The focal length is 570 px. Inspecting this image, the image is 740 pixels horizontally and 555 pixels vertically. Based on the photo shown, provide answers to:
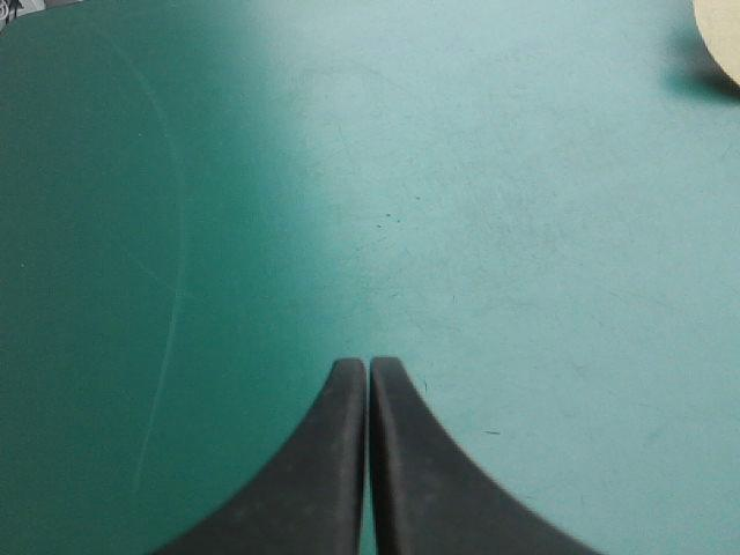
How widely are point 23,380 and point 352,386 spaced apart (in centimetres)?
35.9

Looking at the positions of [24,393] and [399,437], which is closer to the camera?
[399,437]

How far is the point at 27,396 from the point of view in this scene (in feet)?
1.22

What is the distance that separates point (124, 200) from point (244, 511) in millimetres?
436

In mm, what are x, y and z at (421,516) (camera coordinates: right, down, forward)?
(6, 30, 65)

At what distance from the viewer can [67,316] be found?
402 millimetres

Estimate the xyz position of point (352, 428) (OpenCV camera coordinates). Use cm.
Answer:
(-0.2, 2.8, 8.8)

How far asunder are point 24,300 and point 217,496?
0.21 meters

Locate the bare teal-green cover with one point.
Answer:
[520, 231]

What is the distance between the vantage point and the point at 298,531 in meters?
0.06

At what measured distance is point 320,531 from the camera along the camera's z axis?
62 mm

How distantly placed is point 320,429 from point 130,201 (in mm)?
416

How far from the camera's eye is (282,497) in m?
0.07

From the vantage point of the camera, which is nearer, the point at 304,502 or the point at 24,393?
the point at 304,502

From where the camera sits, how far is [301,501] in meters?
0.07

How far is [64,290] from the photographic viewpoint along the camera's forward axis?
414 mm

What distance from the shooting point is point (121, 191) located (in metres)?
0.46
